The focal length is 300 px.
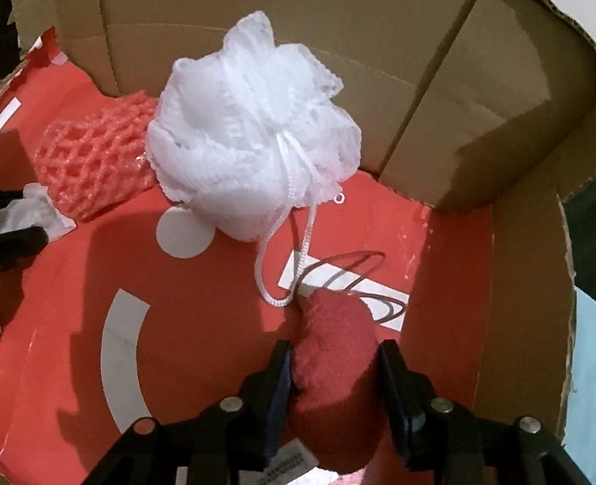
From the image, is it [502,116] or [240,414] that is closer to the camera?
[240,414]

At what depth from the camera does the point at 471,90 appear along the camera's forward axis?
0.103 m

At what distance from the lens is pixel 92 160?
11.0 centimetres

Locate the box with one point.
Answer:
[286, 7]

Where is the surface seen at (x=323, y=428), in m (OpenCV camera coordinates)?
(0.007, 0.059, 0.083)

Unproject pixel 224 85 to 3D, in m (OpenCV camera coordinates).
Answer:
(-0.027, -0.056, 0.094)

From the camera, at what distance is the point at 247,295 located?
0.137 m

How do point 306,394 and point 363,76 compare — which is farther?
point 363,76

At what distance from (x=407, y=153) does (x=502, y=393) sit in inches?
4.91

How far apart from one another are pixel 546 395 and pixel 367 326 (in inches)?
2.80

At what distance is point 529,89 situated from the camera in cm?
8.7

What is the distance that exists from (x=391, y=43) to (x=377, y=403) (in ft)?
0.470

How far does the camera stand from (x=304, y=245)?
0.149m

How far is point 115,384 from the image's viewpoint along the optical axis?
0.353 ft

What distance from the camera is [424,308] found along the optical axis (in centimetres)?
14.1

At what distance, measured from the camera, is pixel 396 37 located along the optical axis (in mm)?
100

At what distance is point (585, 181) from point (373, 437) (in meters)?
0.131
